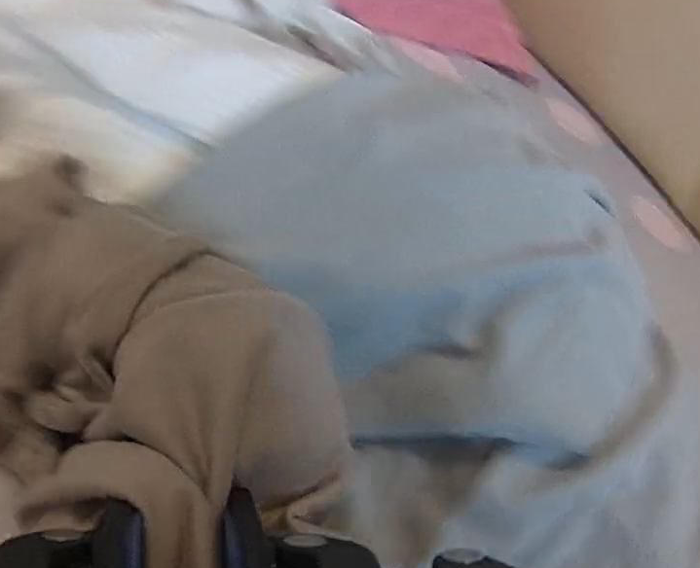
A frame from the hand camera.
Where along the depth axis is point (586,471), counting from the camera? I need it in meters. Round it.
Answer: 0.24 m.
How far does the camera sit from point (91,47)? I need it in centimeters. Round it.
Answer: 29 cm.
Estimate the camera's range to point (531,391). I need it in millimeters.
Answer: 244 mm.
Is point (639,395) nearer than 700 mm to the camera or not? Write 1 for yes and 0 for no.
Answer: 1
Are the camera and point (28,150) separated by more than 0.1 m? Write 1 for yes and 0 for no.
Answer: 1
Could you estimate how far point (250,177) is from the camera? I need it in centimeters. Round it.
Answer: 28 cm.
